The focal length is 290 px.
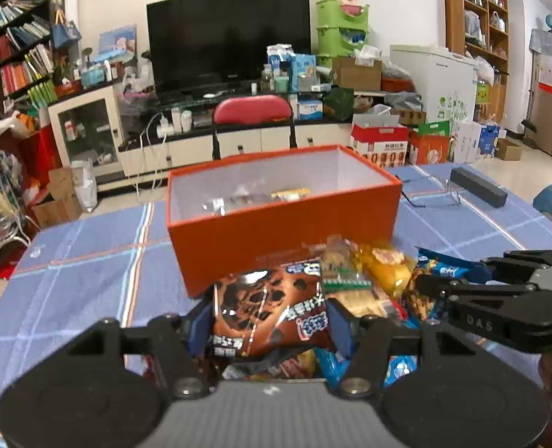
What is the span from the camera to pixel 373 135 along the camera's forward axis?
4.876ft

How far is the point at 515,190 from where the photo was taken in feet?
4.74

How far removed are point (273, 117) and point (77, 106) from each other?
1.21 metres

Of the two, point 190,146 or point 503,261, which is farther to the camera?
point 190,146

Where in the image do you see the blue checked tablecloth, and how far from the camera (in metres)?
(85,255), 0.400 metres

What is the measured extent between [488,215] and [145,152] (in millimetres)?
1552

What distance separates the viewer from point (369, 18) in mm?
1725

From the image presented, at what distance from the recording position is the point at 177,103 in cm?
142.4

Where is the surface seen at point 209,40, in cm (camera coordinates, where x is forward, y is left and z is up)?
(145.5, 40.5, 113.5)

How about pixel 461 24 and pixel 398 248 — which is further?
pixel 461 24

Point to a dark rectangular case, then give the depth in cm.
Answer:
(478,186), 51.4 cm

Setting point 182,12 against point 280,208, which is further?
point 182,12

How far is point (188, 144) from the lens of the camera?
4.788 ft

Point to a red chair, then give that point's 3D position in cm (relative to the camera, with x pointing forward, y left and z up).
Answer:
(251, 112), at (104.6, 9.5, 43.7)

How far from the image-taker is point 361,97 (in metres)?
1.61

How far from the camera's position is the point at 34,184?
1232 millimetres

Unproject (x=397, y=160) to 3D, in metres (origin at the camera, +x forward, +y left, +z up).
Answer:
(1.603, -0.747, 0.394)

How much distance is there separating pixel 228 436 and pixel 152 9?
77.85 inches

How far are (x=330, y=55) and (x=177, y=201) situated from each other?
1764 millimetres

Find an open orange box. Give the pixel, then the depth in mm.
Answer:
(283,224), 304 mm

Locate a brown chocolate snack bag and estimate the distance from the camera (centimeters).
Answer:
[265,308], 13.0 centimeters

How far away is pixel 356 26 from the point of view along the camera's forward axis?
5.097ft
